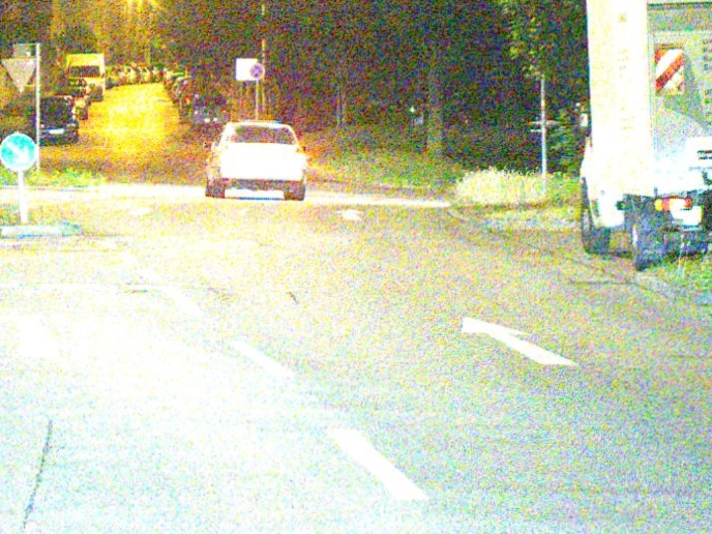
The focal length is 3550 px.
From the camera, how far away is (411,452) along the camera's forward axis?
15.9 metres

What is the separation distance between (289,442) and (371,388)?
3.02m

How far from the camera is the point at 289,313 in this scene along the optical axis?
26199mm

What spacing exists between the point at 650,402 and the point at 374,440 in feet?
9.29

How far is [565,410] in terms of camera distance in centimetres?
1830

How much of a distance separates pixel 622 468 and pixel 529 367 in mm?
5711

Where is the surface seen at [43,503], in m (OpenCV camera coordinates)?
(-1.20, 0.91, 13.66)

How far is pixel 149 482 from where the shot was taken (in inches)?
572

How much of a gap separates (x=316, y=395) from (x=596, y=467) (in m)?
3.57

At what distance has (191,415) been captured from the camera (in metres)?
17.6

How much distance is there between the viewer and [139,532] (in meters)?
12.8

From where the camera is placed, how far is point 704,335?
81.1 ft

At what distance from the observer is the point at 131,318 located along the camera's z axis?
25.1 meters

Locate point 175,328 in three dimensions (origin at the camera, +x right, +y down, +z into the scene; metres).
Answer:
(-1.22, 0.42, 24.03)

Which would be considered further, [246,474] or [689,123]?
[689,123]

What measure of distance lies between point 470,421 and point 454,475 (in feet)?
8.32

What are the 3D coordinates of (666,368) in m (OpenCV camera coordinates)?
(1.87, 0.61, 21.49)

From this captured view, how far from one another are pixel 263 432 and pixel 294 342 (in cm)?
582

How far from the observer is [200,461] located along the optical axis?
15554 millimetres
